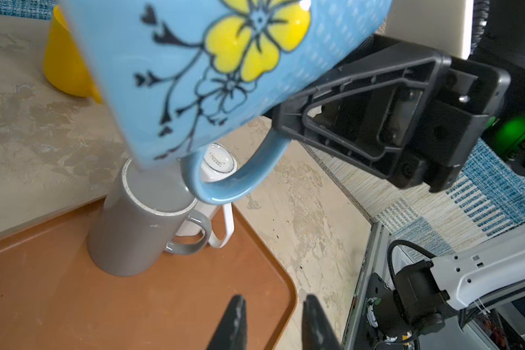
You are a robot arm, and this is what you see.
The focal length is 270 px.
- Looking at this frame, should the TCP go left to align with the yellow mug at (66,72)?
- yes
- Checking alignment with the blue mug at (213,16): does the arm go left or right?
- Left, no doubt.
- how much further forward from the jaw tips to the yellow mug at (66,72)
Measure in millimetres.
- Looks like 322 millimetres.
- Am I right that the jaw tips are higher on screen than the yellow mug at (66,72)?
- No.
